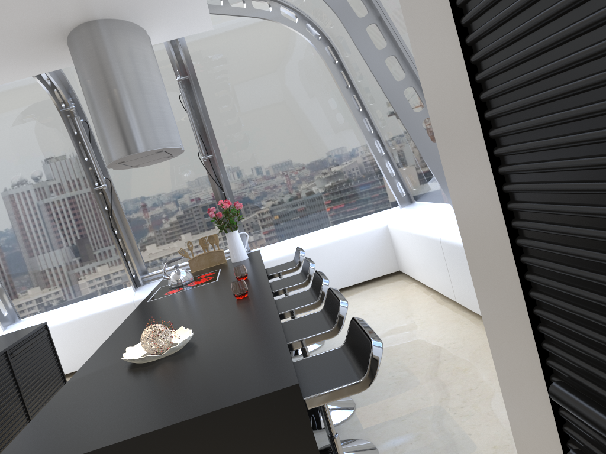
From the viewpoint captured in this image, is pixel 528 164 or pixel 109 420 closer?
pixel 528 164

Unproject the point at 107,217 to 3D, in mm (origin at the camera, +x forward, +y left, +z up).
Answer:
(5874, 2189, 103)

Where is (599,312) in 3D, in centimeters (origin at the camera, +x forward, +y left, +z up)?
(71, -40, -12)

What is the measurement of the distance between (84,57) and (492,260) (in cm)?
354

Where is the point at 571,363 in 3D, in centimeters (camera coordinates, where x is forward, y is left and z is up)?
(82, -42, -21)

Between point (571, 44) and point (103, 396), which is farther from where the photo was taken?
point (103, 396)

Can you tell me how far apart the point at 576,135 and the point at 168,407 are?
149 centimetres

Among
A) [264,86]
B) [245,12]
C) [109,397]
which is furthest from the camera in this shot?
[264,86]

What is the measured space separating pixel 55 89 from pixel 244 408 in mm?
4880

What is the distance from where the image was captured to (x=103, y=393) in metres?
2.06

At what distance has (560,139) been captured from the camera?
26.5 inches

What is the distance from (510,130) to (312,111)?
549 cm

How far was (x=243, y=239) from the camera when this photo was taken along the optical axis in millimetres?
6488

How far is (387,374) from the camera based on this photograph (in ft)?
11.7

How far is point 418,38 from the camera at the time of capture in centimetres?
106

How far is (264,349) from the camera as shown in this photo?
203cm

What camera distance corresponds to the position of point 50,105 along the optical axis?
5.55 m

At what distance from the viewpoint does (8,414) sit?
360 centimetres

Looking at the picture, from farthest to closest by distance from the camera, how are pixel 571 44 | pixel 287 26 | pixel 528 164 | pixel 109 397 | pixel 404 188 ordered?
pixel 404 188, pixel 287 26, pixel 109 397, pixel 528 164, pixel 571 44

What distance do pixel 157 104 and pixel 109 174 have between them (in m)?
2.30

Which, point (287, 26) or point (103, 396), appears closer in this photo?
point (103, 396)

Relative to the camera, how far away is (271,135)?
20.2 ft

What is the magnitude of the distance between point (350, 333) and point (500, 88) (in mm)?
1475
